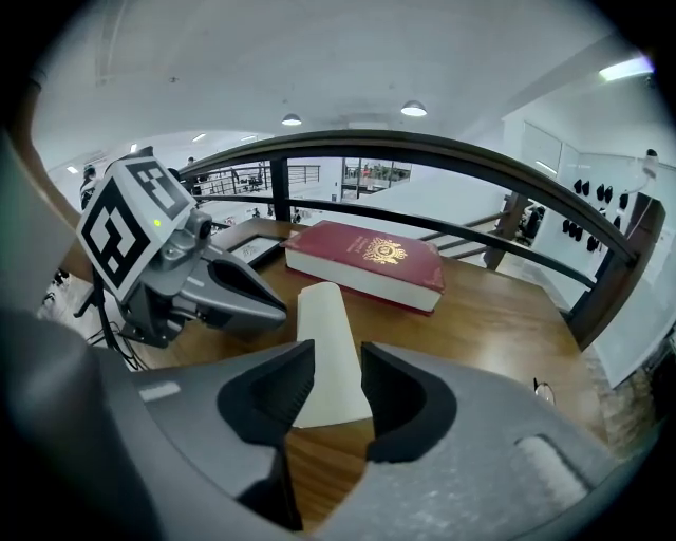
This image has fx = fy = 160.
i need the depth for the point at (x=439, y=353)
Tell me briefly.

In camera coordinates, the point at (x=439, y=353) has a depth of 16.8 cm.

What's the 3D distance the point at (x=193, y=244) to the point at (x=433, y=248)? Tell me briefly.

The point at (x=193, y=244) and the point at (x=433, y=248) sit about 36.9 cm from each other.

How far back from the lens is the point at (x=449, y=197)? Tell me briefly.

Looking through the camera, the point at (x=449, y=197) is about 150.5 cm away.

